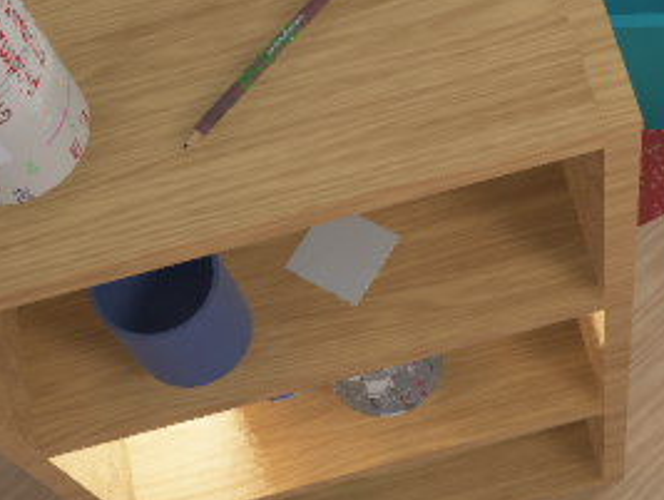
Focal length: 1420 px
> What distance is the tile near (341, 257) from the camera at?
Roughly 33.4 inches
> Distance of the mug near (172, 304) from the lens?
Roughly 33.6 inches
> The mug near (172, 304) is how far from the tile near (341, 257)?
Roughly 4.1 inches
